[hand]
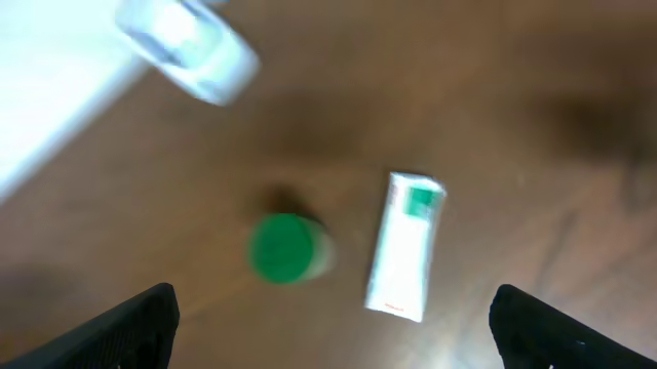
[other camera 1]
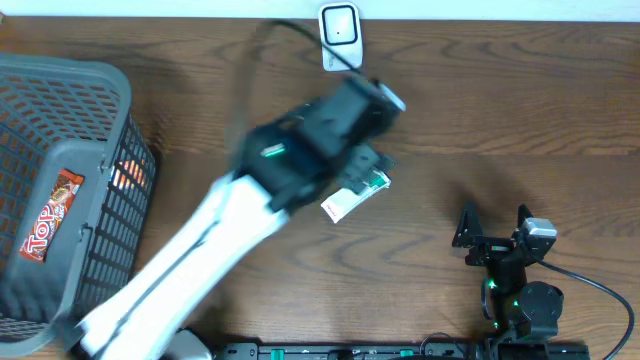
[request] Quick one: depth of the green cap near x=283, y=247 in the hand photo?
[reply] The camera is separated from the green cap near x=283, y=247 in the hand photo by 11.9 inches.
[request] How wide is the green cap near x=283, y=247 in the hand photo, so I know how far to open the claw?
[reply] To fit around the green cap near x=283, y=247 in the hand photo, the fingers should spread 2.3 inches.
